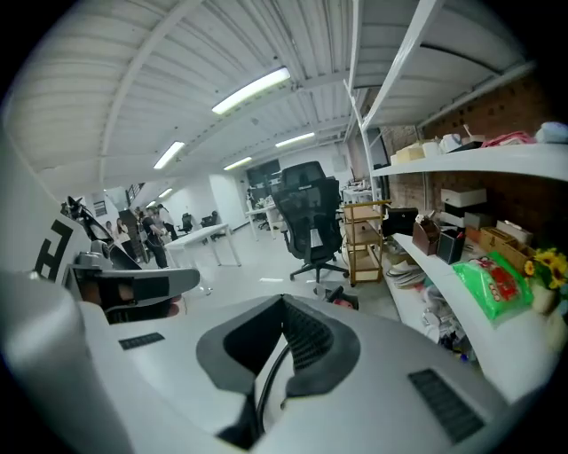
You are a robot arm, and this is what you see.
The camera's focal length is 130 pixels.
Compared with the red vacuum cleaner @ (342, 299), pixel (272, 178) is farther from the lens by 15.4 feet.
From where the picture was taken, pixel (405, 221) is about 2.7 feet away.
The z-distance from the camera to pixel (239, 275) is 6.2 feet.
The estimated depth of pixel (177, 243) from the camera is 4.5 feet.
